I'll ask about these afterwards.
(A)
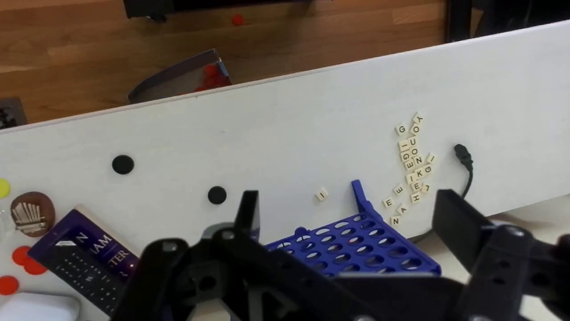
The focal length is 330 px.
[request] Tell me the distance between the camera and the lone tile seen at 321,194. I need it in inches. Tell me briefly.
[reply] About 24.1 in from the camera.
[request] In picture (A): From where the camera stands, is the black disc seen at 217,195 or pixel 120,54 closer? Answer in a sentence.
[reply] The black disc seen at 217,195 is closest.
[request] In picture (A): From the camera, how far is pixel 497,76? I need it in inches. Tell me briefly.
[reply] Maybe 24.9 in.
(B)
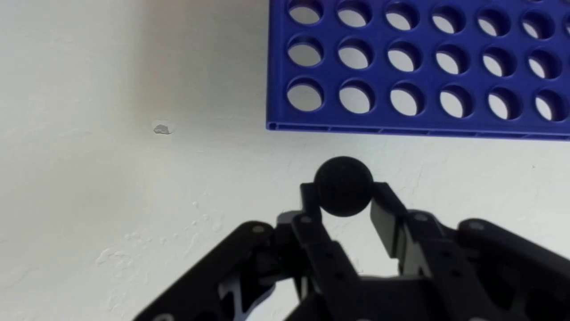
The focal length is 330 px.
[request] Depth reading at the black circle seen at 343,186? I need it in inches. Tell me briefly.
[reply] Roughly 6.6 in.
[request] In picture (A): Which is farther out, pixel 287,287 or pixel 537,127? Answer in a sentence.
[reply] Pixel 537,127 is deeper.
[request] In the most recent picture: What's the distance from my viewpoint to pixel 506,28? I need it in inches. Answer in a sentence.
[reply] Its depth is about 9.3 in.
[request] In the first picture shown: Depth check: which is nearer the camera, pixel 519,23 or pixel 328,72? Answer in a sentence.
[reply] The closer one is pixel 328,72.
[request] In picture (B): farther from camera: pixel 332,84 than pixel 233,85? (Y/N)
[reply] N
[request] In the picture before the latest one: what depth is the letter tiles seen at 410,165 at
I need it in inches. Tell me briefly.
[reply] 25.0 in.
